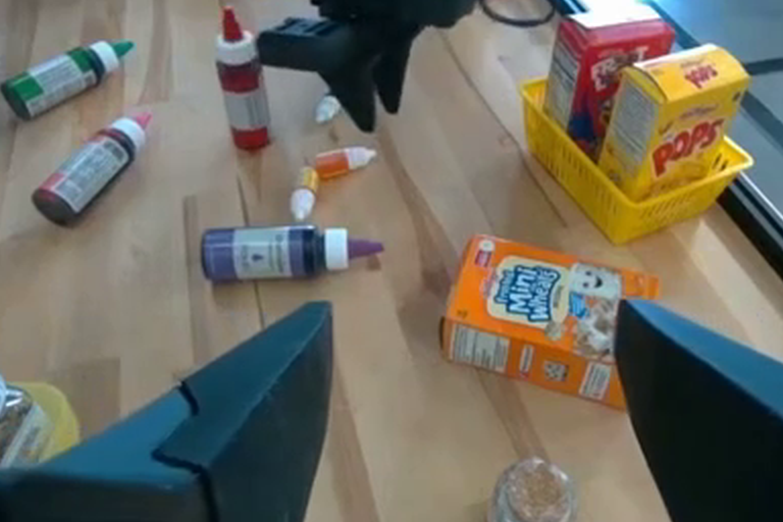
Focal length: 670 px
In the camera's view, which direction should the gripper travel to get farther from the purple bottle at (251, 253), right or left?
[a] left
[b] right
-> [b]
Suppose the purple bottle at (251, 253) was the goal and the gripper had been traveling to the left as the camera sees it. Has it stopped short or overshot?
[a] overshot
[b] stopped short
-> [b]
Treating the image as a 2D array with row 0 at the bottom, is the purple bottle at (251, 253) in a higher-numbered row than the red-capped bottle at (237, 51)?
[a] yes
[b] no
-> [b]
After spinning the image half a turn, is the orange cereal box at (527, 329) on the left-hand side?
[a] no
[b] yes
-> [b]
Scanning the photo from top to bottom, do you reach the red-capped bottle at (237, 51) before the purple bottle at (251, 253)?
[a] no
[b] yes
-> [b]
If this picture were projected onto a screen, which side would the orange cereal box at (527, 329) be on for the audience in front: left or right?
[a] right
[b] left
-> [a]
